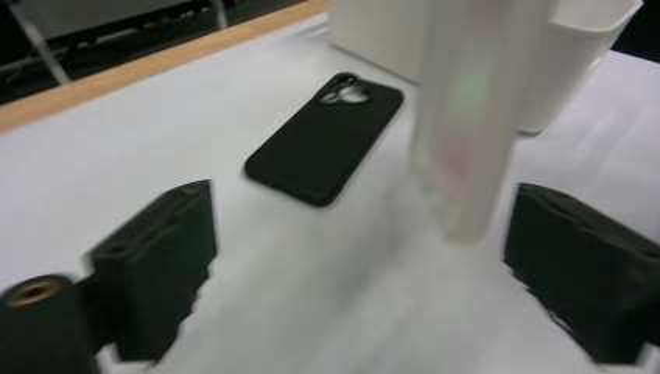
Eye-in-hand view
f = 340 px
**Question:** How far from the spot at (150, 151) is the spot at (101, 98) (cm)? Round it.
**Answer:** approx 11 centimeters

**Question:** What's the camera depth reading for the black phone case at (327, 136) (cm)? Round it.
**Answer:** It's 28 centimeters away.

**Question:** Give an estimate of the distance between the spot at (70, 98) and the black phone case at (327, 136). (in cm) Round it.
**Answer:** I'd say 31 centimeters.

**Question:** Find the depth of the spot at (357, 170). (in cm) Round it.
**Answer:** The spot at (357, 170) sits about 27 centimeters away.

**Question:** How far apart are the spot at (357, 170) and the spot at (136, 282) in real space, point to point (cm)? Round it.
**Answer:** Straight line: 22 centimeters.

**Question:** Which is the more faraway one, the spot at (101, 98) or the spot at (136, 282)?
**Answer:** I think the spot at (101, 98).

